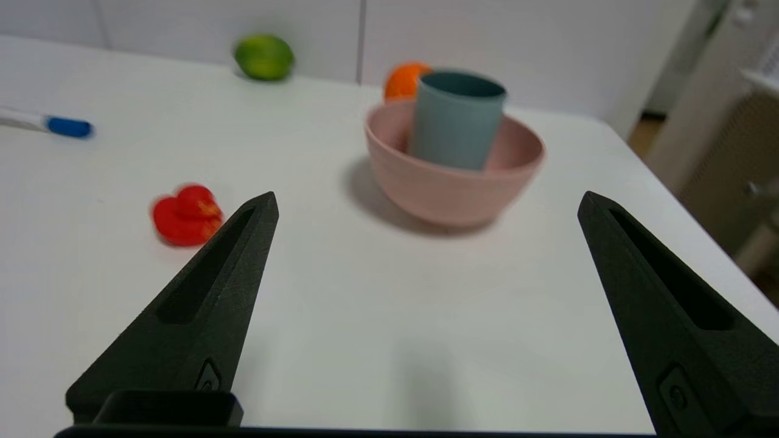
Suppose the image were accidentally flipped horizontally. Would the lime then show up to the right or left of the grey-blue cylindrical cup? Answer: right
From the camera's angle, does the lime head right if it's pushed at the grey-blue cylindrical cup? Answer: yes
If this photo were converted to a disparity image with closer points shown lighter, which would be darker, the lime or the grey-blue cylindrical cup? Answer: the lime
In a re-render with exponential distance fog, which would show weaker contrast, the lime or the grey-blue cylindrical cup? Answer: the lime
